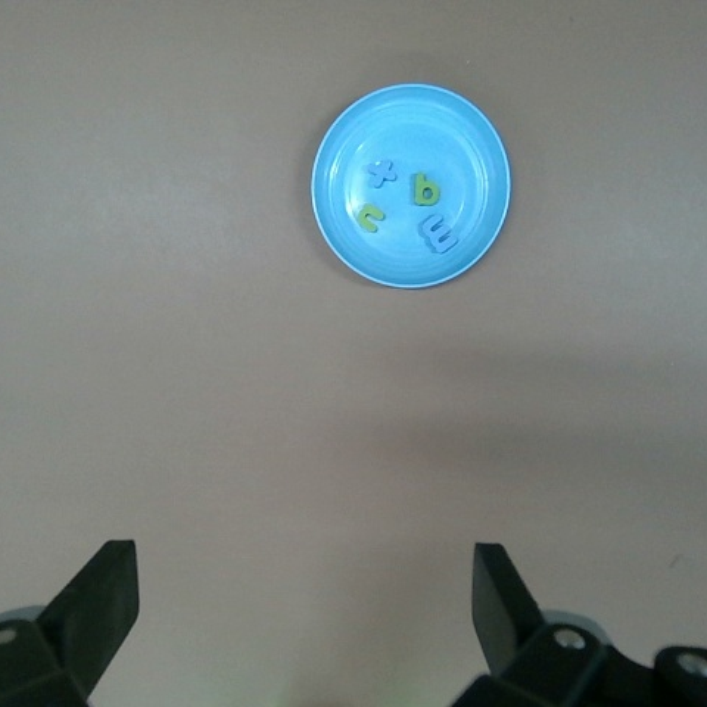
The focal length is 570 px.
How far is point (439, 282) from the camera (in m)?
0.583
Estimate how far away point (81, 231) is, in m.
0.604
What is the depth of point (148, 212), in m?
0.601
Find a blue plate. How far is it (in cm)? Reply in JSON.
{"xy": [410, 187], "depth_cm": 59.1}
